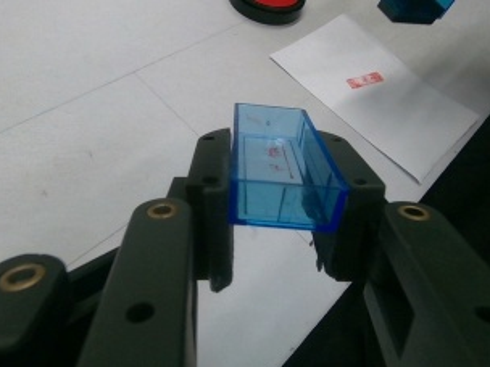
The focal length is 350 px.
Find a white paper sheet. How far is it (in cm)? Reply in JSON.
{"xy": [405, 116], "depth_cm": 27.3}
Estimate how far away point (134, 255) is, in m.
0.065
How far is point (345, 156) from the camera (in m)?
0.102
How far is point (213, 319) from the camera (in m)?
0.171
